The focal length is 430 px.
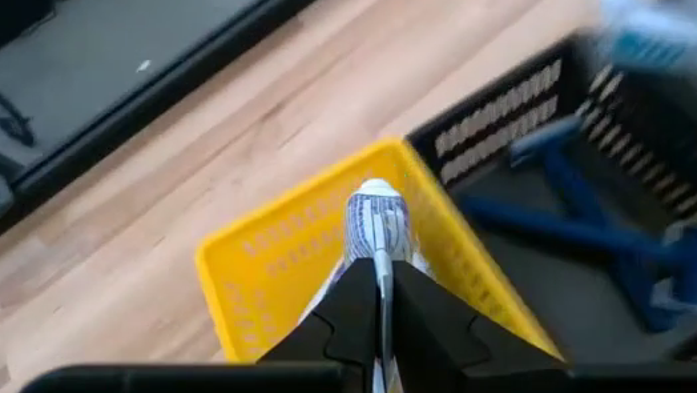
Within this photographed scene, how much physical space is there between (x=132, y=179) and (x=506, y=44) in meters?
0.273

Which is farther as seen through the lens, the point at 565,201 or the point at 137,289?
the point at 137,289

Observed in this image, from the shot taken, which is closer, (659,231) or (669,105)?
(669,105)

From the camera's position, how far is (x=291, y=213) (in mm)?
207

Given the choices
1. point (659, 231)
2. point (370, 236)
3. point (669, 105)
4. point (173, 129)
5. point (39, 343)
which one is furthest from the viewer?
point (173, 129)

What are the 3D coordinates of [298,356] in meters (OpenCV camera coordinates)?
(-0.007, 0.023, 0.061)

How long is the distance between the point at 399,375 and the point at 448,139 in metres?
0.148

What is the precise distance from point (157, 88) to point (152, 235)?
0.110 meters

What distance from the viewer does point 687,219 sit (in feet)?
0.684

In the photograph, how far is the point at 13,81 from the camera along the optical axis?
167.7 cm

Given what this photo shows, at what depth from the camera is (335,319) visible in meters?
0.073

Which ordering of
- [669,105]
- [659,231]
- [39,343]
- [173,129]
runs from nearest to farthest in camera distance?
[669,105] < [659,231] < [39,343] < [173,129]

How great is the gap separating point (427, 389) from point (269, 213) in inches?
5.66

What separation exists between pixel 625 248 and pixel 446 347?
178 millimetres

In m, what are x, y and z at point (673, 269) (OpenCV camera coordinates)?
(0.148, 0.033, 0.194)

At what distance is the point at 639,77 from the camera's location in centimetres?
19.8

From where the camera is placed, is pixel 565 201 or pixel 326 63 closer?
pixel 565 201

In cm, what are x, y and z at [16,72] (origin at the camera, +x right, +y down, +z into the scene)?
(-132.6, -49.4, 170.1)

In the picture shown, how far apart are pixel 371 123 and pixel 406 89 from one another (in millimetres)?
33

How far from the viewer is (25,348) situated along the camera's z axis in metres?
0.262

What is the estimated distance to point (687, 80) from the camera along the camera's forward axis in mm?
192

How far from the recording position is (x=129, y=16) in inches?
67.46

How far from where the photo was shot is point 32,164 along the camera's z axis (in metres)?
0.309
